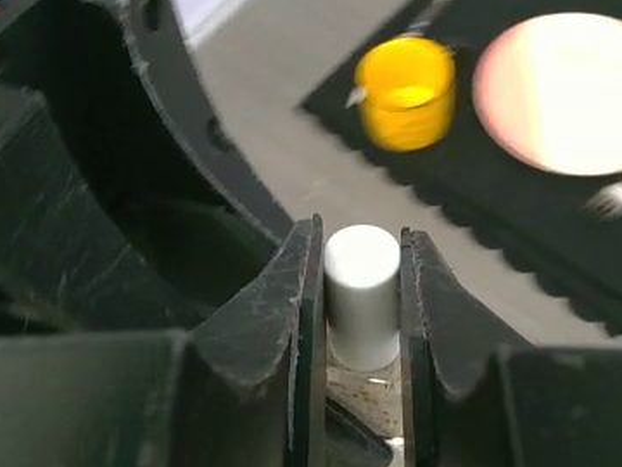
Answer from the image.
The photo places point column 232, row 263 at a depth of 17.0 cm.
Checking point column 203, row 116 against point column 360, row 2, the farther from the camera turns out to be point column 360, row 2.
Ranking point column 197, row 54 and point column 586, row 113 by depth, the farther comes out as point column 197, row 54.
